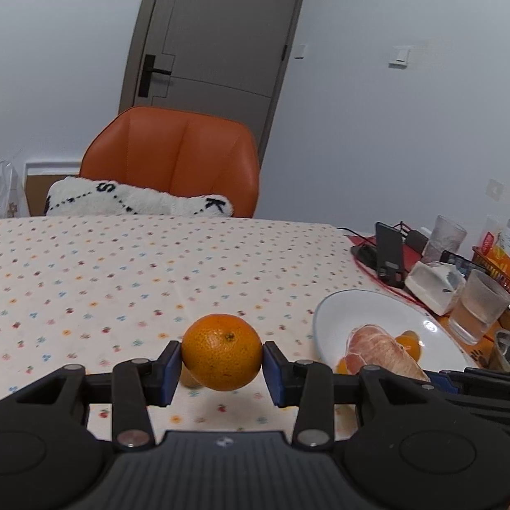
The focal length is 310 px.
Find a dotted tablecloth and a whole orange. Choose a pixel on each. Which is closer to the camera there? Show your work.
Dotted tablecloth: at (62, 280), depth ≈ 30.7 cm
Whole orange: at (222, 352), depth ≈ 13.9 cm
Depths: 13.9 < 30.7
Closer to the camera: whole orange
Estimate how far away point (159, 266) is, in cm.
36.9
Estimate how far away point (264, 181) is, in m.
1.791
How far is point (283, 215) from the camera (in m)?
1.650
